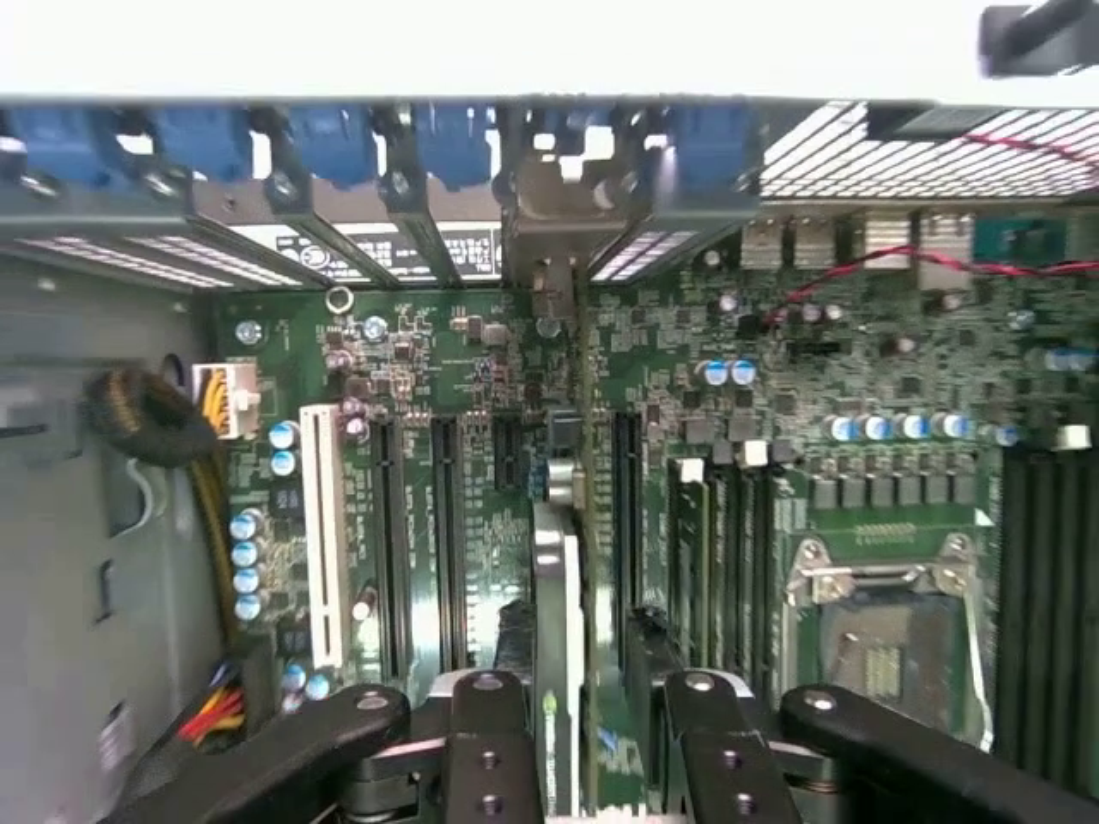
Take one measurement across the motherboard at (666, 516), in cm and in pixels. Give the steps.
Real size ≈ 27.2 cm
Endpoints: (237, 576), (1003, 470)
Apparent size = sqrt((1003 - 237)^2 + (576 - 470)^2) = 773 px
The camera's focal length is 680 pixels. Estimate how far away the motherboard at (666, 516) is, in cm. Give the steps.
Depth = focal length * real size / apparent size = 680 * 27.2 / 773 = 23.9 cm
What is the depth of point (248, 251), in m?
0.15
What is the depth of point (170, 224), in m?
0.12
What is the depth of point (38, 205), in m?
0.11
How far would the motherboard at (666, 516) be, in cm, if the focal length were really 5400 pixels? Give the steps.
Depth = focal length * real size / apparent size = 5400 * 27.2 / 773 = 190.0 cm
